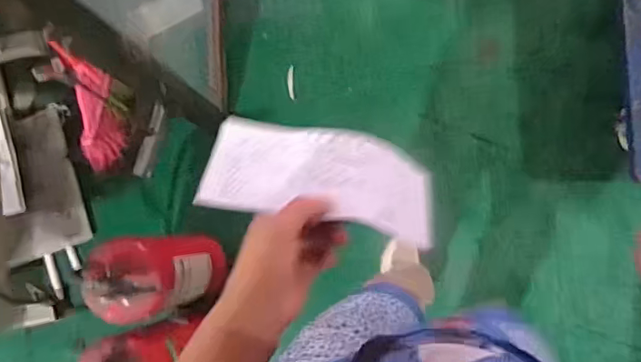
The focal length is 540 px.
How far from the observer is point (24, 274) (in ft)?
4.698

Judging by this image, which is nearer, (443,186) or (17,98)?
(443,186)

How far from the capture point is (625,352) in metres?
1.337

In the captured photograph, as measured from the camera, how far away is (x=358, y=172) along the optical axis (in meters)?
0.475

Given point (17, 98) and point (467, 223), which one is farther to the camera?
point (17, 98)

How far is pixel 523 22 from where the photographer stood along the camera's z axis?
1405 millimetres

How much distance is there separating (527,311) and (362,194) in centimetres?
103.6

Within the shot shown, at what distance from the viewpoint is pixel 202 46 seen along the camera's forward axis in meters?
1.438

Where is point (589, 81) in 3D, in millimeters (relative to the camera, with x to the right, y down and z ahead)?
(680, -251, 1351)

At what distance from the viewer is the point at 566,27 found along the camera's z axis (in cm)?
135.4

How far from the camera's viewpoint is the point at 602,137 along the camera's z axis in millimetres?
1361

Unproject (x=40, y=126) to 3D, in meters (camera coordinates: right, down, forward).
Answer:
(-0.788, -0.152, 1.506)

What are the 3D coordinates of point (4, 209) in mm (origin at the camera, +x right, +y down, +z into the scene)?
(-855, 77, 1450)

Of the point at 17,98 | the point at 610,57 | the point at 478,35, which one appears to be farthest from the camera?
the point at 17,98

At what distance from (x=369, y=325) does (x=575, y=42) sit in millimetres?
1026

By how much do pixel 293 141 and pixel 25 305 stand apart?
1.224 m

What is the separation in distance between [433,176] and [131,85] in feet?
2.665

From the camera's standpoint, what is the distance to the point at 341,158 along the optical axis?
48.3cm

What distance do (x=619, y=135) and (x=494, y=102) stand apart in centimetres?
32.1

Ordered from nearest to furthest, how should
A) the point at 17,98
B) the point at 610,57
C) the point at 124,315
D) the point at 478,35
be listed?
the point at 124,315 < the point at 610,57 < the point at 478,35 < the point at 17,98

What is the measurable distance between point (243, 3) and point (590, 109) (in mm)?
967

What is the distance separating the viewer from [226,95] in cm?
147.6
